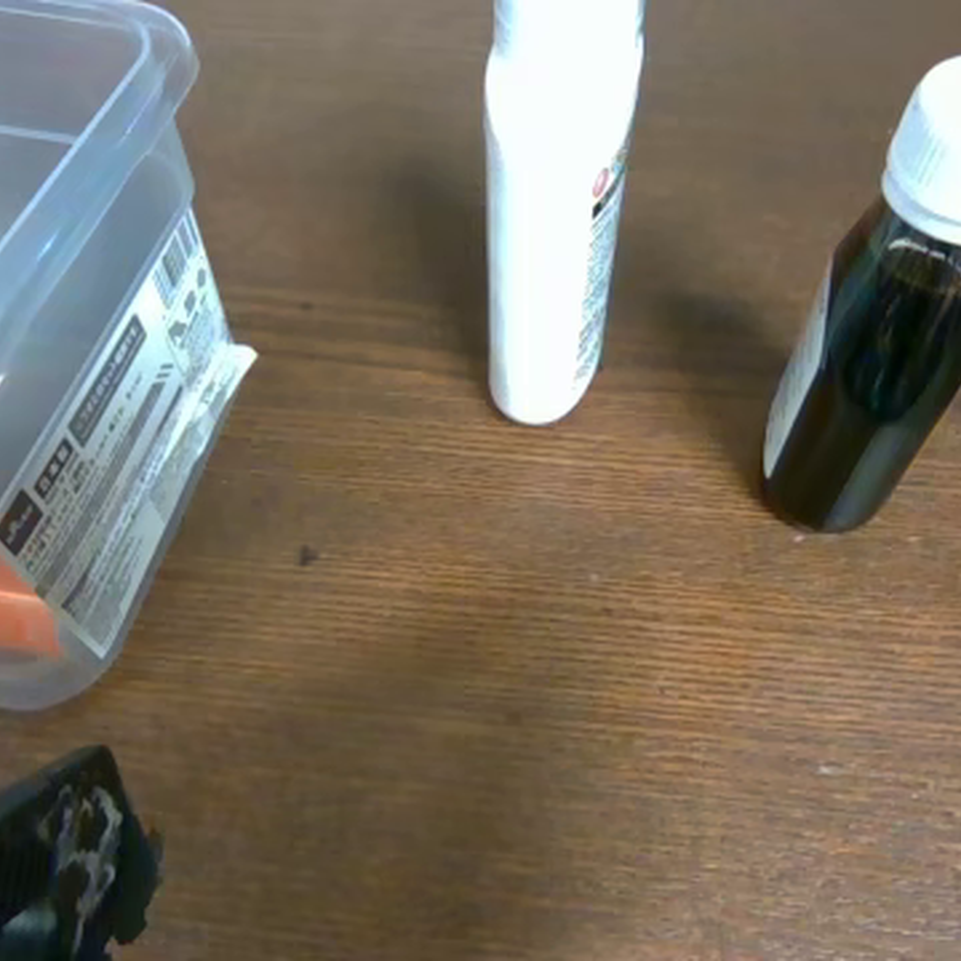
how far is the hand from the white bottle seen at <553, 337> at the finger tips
5.6 in
